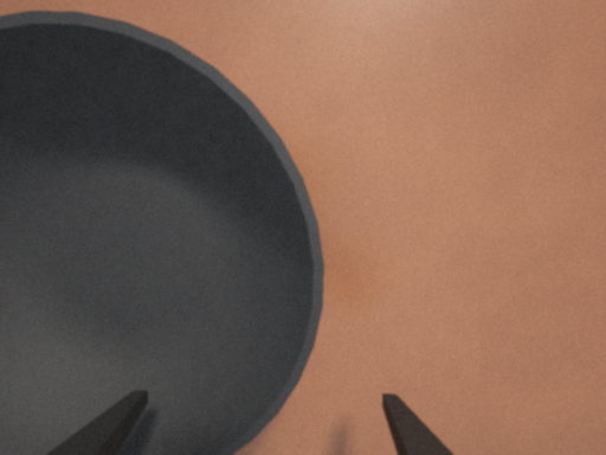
Operator: need distance pixel (107, 135) to the bowl at (144, 243)
Robot: 4.0 cm
Operator: Let me know the depth of pixel (71, 263).
Robot: 12.7 cm
Operator: I want to know how far the bowl at (144, 243) is from the camera.
Robot: 12.5 cm
Operator: How far away from the viewer does pixel (152, 301) sit?
Robot: 12.8 cm
Operator: Estimate depth: pixel (586, 55).
Robot: 11.6 cm
Operator: Straight-line distance, pixel (420, 183) to pixel (373, 82)?
Robot: 4.0 cm
